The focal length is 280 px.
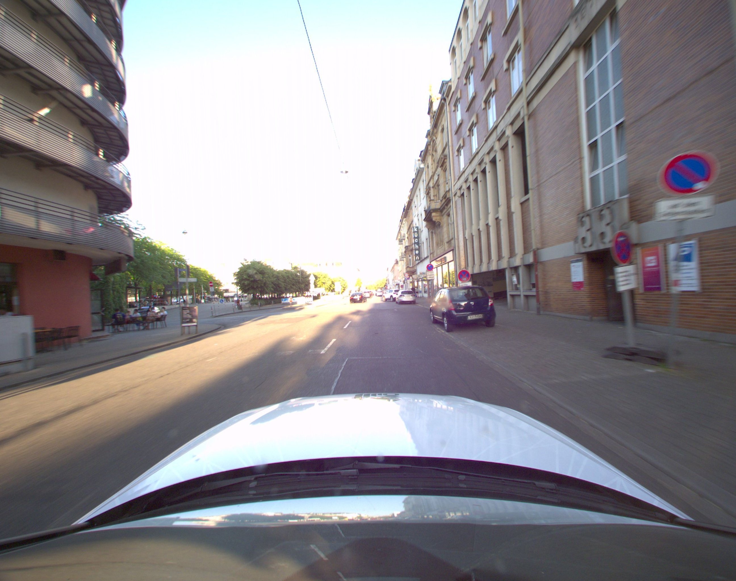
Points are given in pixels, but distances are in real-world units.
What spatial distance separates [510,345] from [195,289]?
72.1 metres

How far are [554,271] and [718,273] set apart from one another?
16.0 ft

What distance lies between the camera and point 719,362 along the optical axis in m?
4.29

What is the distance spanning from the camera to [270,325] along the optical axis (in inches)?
577

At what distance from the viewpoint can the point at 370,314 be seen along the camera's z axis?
16.9 meters

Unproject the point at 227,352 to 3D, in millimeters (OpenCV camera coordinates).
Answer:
(-4229, 1817, 7988)

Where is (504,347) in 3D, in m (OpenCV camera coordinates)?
(3.15, 1.40, 6.61)

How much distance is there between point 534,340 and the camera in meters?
6.90

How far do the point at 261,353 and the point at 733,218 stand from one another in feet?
33.4

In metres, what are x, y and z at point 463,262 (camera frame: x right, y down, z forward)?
(6.75, -1.97, 20.57)

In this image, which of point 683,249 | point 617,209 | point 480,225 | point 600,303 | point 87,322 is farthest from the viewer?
point 480,225

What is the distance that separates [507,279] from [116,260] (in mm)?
19986

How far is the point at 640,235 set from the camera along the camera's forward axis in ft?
22.0

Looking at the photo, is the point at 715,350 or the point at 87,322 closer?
the point at 715,350

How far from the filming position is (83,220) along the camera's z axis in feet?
39.0

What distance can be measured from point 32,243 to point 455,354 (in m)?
14.3

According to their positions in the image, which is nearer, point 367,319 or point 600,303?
point 600,303

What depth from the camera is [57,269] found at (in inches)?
425

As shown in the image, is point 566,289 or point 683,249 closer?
point 683,249

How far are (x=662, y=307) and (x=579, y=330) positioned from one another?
164cm

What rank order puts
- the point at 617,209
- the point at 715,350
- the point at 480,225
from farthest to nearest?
the point at 480,225 > the point at 617,209 > the point at 715,350

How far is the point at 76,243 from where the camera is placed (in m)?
10.1

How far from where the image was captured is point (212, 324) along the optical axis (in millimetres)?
18054
